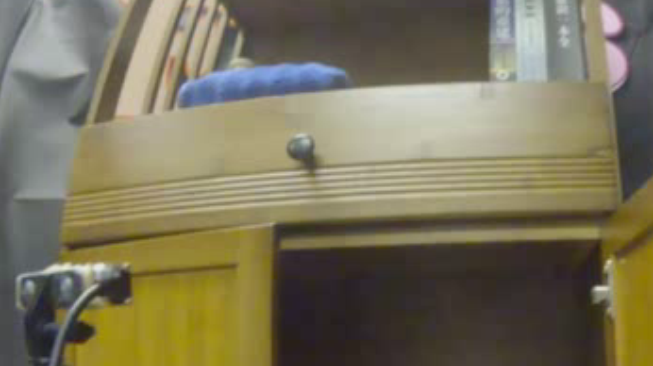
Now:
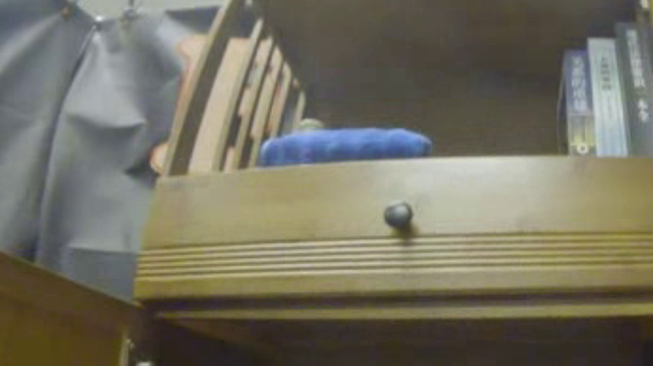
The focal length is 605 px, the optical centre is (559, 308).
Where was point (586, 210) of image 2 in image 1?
[489, 135]
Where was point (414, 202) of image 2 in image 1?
[318, 134]
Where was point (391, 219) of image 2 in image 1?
[294, 152]
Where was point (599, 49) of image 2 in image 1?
out of view
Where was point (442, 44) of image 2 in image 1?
out of view
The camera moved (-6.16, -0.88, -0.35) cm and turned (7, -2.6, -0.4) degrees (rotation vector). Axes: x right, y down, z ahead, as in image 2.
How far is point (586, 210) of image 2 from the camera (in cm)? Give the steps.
Same point in image 1: (489, 135)
Lens distortion: too large to triangulate
Estimated depth ≈ 53.2 cm
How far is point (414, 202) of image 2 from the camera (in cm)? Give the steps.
Same point in image 1: (318, 134)
Lens distortion: too large to triangulate
Estimated depth ≈ 51.7 cm
